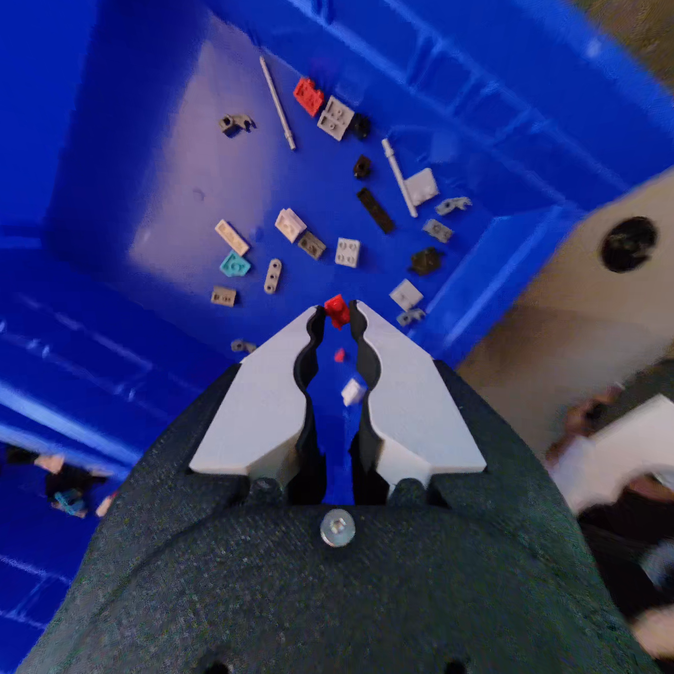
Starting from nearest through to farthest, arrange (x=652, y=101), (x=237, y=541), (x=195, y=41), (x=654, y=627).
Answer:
(x=237, y=541)
(x=652, y=101)
(x=654, y=627)
(x=195, y=41)

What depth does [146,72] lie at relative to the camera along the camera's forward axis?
167mm

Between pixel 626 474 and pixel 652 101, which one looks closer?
pixel 652 101

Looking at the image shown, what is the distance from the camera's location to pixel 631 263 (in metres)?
0.190

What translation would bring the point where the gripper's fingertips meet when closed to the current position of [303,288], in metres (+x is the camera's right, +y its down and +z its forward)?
(-0.024, -0.018, 0.050)

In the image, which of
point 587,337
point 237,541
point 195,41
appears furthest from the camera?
point 587,337

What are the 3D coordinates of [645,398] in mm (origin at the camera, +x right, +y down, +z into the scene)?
(151, 30, 138)

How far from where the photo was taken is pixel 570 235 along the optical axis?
7.33 inches

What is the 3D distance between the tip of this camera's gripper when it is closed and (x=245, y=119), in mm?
128

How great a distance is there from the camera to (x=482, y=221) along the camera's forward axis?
0.600 feet

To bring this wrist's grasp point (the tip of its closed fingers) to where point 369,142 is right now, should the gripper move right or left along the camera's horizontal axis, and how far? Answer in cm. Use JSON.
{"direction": "right", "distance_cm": 2.0}

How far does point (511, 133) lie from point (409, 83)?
0.049 meters

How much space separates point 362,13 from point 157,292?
7.72 inches

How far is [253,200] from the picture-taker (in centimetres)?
18.6

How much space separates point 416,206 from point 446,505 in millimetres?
175

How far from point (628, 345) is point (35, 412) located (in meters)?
0.357

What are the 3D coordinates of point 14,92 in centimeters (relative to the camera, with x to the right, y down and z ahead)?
(-17.0, -12.8, 14.8)

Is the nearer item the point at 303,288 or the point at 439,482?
the point at 439,482

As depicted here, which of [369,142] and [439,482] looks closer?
[439,482]

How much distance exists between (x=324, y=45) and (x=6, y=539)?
0.424 metres

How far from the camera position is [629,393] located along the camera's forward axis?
0.142 m

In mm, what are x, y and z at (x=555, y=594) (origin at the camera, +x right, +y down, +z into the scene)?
(33, 39, 43)

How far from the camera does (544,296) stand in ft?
0.654

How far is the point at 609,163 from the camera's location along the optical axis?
0.104 metres

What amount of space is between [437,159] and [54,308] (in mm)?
240

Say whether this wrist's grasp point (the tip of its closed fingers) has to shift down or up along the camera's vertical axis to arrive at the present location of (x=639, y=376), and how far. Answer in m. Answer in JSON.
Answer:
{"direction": "down", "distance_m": 0.036}

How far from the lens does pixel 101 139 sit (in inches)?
7.05
